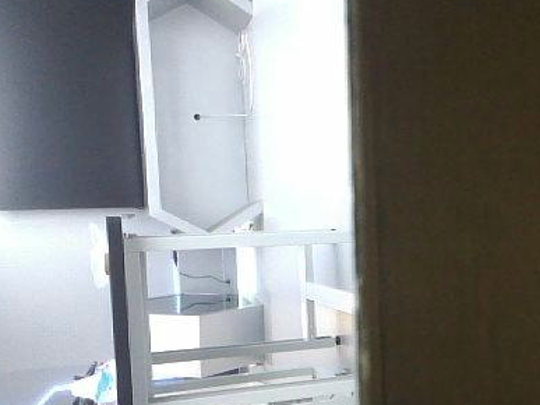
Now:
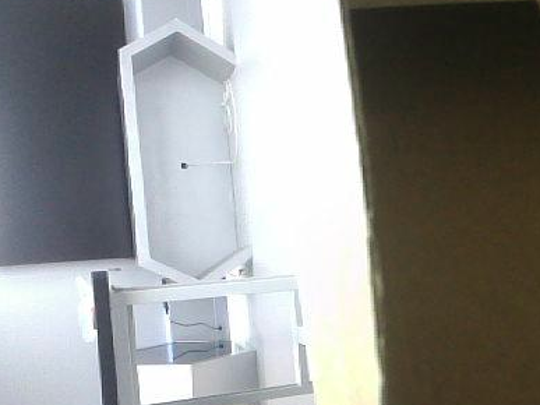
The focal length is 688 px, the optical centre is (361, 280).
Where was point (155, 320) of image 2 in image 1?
[165, 270]
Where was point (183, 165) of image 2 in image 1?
[196, 116]
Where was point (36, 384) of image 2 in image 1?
[46, 328]
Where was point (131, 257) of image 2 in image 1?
[142, 207]
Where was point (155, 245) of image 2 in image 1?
[166, 195]
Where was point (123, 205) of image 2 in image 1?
[135, 154]
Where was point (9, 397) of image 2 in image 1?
[19, 340]
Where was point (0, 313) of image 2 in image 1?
[11, 257]
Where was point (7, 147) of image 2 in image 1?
[20, 90]
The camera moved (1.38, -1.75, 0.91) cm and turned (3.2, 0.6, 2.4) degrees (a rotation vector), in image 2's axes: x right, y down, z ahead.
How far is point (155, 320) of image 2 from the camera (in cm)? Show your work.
Match in image 1: (165, 270)
Lens distortion: small
Without the rotation = (165, 270) rotated by (-3.2, -0.6, -2.4) degrees = (158, 317)
Disparity in x = 158 - 155 = 3 px, too small to triangulate
Depth ≈ 566.8 cm
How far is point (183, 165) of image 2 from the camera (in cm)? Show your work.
Match in image 1: (196, 116)
Lens distortion: small
Without the rotation = (196, 116) rotated by (-3.2, -0.6, -2.4) degrees = (184, 163)
Disparity in y = 163 - 165 = -2 px, too small to triangulate
Depth ≈ 540.6 cm
